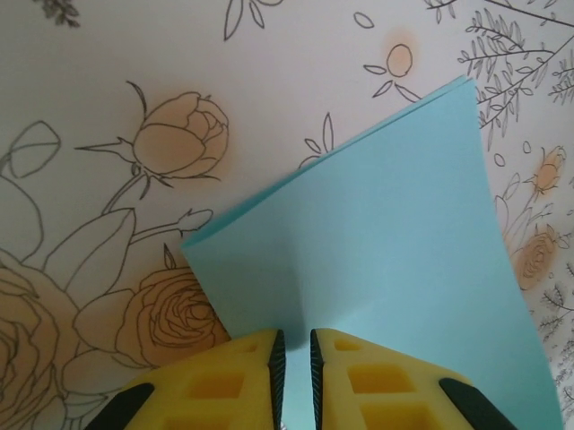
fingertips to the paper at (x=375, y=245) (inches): 1.4
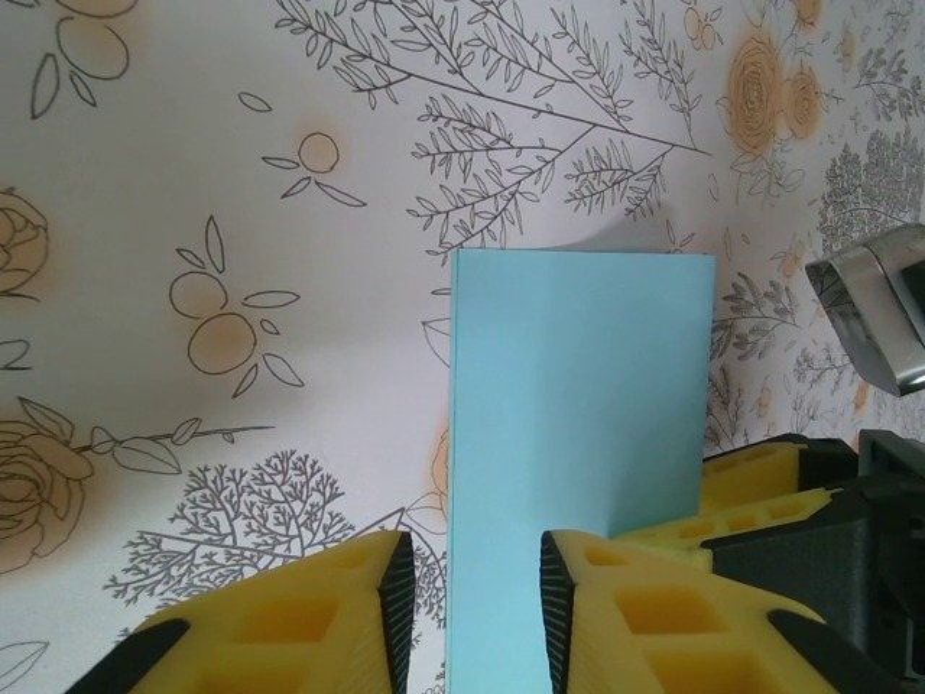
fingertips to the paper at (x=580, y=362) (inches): 3.3
